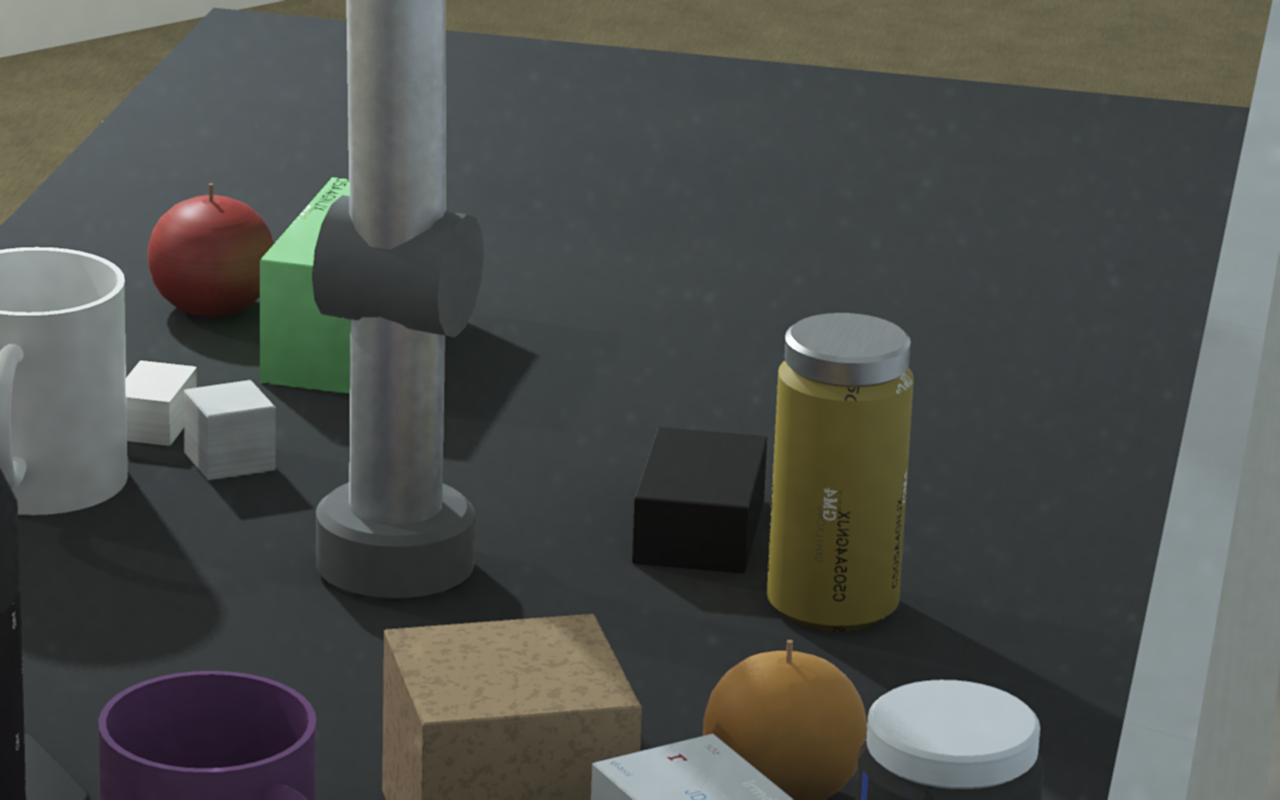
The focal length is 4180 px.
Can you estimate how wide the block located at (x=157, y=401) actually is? Approx. 0.03 meters.
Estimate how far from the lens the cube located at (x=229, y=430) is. Approx. 2.11 meters.
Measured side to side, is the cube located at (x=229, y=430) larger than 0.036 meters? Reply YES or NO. YES.
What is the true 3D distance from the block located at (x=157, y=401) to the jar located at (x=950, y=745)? Approx. 0.63 meters.
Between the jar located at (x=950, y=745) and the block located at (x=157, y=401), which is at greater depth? The block.
